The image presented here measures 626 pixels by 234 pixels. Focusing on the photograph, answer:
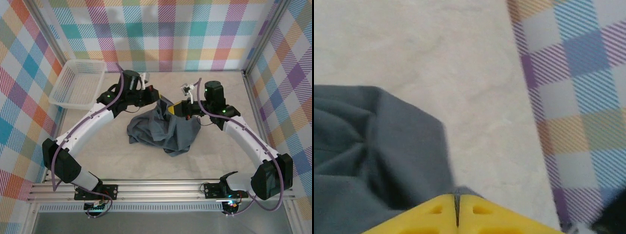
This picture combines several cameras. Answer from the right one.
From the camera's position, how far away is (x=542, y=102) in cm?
74.7

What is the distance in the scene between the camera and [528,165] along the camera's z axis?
63.4 centimetres

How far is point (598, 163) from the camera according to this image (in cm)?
68.6

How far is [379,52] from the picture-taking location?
1.328 ft

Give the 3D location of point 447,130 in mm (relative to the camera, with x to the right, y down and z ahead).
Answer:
(-37, 21, 477)

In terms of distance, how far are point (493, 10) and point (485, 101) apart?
0.712ft

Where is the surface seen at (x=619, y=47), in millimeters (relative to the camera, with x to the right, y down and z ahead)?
(311, -146, 616)

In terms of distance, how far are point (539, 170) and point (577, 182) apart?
0.13 m

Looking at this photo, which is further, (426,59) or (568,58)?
(568,58)

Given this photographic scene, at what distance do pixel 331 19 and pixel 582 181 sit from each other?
0.63 m

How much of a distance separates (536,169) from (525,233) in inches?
23.93

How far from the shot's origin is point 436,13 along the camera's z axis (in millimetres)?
502

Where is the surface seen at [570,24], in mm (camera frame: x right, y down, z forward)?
(230, -214, 671)

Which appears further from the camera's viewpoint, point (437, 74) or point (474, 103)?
point (474, 103)

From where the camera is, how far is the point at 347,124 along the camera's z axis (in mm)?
320

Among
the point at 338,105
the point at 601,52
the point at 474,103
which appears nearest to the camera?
the point at 338,105

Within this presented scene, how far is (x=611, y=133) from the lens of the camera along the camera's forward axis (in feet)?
2.15

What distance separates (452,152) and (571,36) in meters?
0.41

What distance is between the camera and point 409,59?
44.2cm

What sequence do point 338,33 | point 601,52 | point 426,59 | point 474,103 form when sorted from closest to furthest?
point 338,33 < point 426,59 < point 474,103 < point 601,52

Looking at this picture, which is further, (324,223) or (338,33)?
(338,33)

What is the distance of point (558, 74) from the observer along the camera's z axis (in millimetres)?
709

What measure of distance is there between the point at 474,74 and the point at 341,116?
11.30 inches
